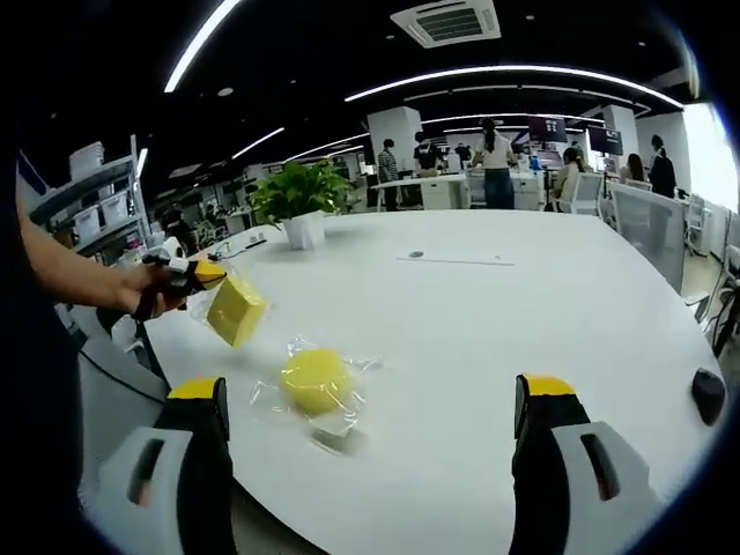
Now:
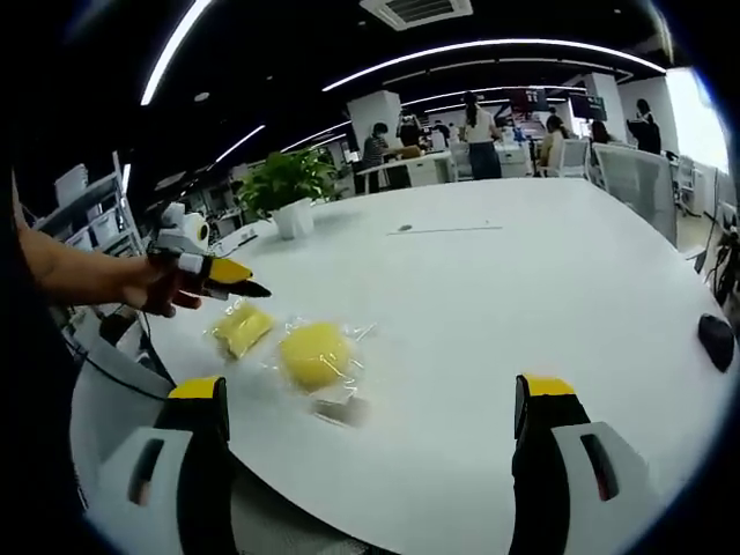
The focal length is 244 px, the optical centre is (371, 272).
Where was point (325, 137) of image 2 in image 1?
[342, 146]
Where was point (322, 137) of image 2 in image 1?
[339, 146]
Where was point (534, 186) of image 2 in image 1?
[547, 221]
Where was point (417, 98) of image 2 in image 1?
[437, 118]
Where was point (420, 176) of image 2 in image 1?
[433, 197]
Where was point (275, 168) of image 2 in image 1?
[291, 177]
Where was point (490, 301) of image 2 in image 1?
[495, 343]
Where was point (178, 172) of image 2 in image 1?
[193, 164]
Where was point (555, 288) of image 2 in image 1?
[559, 334]
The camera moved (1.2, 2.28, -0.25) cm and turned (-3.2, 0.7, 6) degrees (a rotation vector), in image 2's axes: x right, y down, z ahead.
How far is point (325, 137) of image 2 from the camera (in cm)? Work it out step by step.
Match in image 1: (342, 146)
Lens distortion: too large to triangulate
Depth by eye ≈ 531.5 cm
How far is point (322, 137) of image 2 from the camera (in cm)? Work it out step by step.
Match in image 1: (339, 146)
Lens distortion: too large to triangulate
Depth by eye ≈ 531.7 cm
